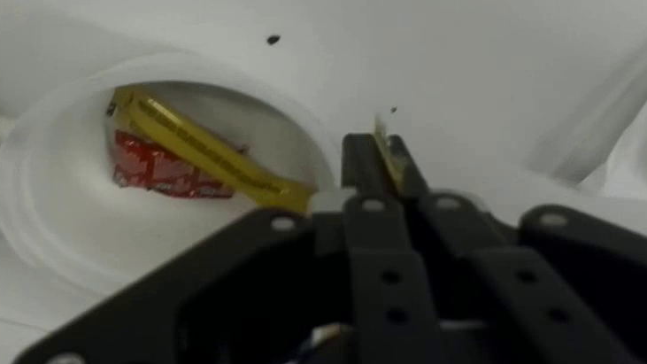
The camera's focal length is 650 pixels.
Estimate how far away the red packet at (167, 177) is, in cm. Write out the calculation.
Real size ≈ 5.8 cm
Edges: (111, 153), (215, 198)
Size in pixels = √((215 - 111)² + (198 - 153)²) = 113 px
Depth = focal length · real size / size in pixels = 650 · 5.8 / 113 = 33.4 cm
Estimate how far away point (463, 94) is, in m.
0.326
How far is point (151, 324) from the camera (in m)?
0.094
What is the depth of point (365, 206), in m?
0.127
